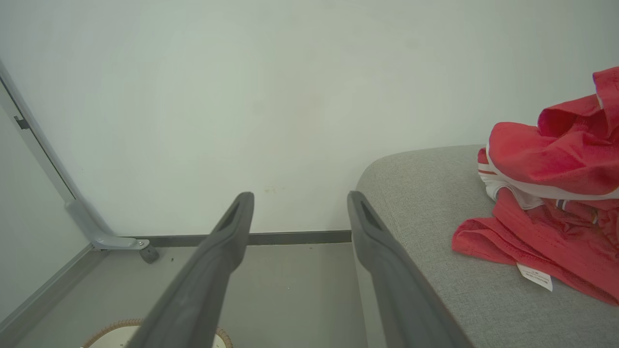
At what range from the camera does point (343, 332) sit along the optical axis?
0.53 meters

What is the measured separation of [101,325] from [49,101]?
23.99 inches

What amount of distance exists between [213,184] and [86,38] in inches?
17.17

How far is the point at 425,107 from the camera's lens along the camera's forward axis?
1.724 ft

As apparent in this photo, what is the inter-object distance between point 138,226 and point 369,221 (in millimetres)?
941

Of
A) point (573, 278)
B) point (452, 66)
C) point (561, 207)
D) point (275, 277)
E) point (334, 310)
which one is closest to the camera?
point (573, 278)

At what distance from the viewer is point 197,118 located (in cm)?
58.5

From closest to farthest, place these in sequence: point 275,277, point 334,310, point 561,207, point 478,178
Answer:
point 561,207 → point 478,178 → point 334,310 → point 275,277

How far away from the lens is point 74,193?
0.73m

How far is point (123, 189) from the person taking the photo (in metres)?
0.72

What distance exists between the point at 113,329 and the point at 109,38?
0.61 m

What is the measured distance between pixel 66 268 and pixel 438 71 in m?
1.15

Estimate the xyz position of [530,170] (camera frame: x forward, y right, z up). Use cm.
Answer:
(20.8, 19.9, 1.9)

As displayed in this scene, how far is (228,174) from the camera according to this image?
0.66m

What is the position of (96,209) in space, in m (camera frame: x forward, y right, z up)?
(0.770, -0.718, -0.058)

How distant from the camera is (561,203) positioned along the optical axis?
231 mm

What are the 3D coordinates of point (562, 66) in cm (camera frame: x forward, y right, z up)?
(44.8, 50.9, 25.4)

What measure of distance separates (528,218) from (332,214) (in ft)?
1.63

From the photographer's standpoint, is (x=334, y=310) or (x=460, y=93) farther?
(x=334, y=310)

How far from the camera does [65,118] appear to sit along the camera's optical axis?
2.002 feet

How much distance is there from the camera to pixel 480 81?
0.49m

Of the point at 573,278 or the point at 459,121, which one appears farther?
the point at 459,121

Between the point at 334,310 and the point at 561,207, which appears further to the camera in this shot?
the point at 334,310
